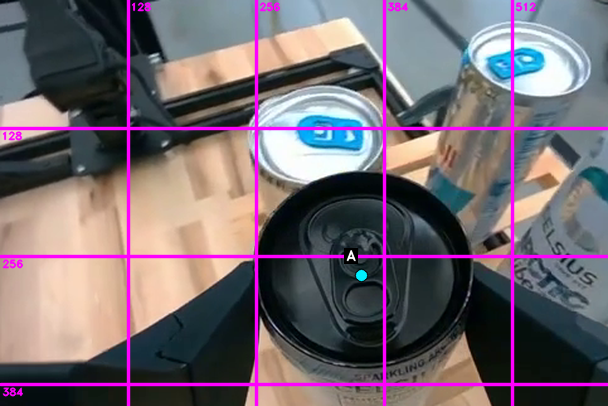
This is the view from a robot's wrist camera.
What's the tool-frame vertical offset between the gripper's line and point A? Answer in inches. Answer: About 0.3 in up.
